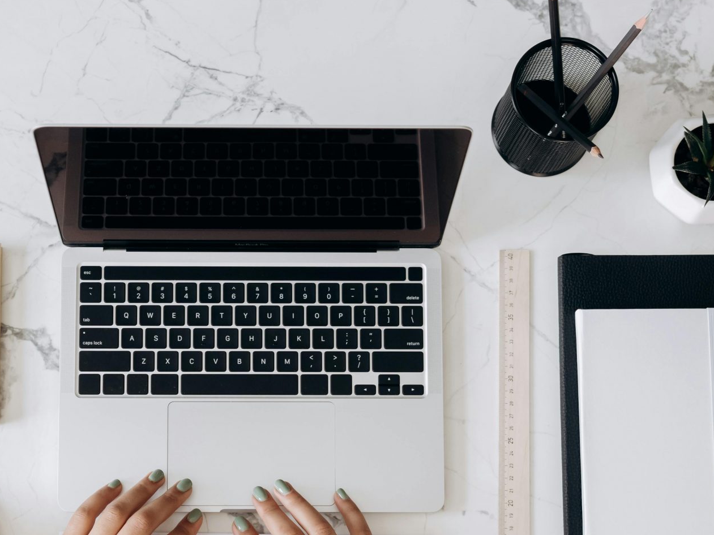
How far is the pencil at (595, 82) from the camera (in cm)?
79.2
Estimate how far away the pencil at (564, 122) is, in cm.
84.6
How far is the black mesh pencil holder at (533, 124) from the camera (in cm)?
88.8
